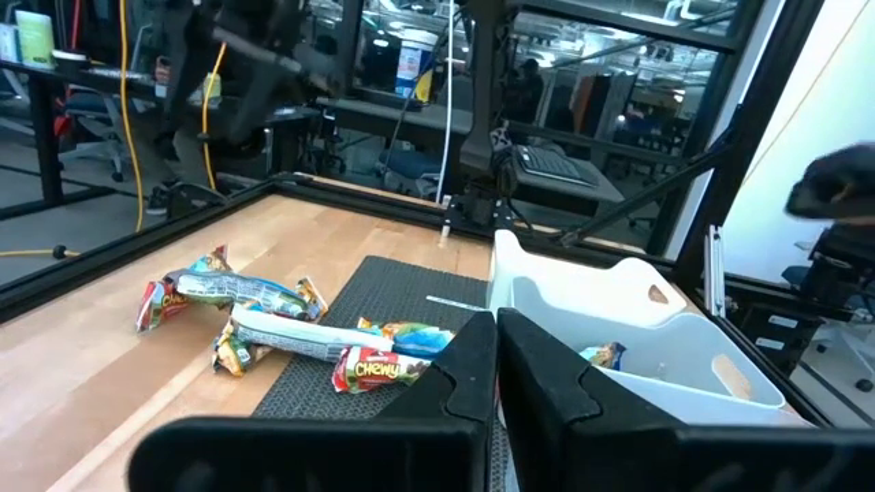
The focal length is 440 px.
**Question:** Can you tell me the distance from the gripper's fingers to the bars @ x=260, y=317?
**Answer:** around 31.4 cm

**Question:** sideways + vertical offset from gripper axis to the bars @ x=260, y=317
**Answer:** left by 16.5 cm; down by 12.6 cm

